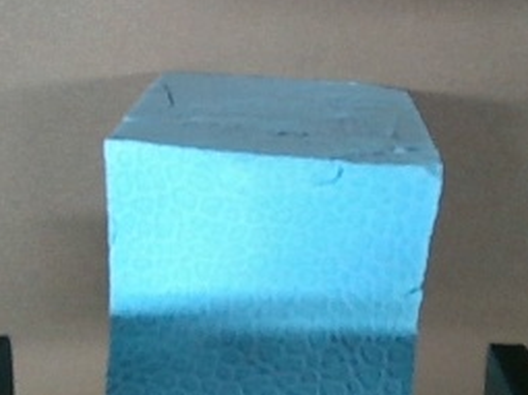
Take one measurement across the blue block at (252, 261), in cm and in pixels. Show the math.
Real size ≈ 5.3 cm
Edge pixels: (110, 251), (422, 274)
Apparent size = √((422 − 110)² + (274 − 251)²) = 313 px
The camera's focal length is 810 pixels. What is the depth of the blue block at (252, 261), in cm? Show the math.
Depth = focal length × real size ÷ apparent size = 810 × 5.3 ÷ 313 = 13.7 cm
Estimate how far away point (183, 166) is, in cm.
13.1
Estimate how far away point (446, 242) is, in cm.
20.7
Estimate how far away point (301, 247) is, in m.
0.135
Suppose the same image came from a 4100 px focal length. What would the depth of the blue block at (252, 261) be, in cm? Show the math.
Depth = focal length × real size ÷ apparent size = 4100 × 5.3 ÷ 313 = 69.4 cm
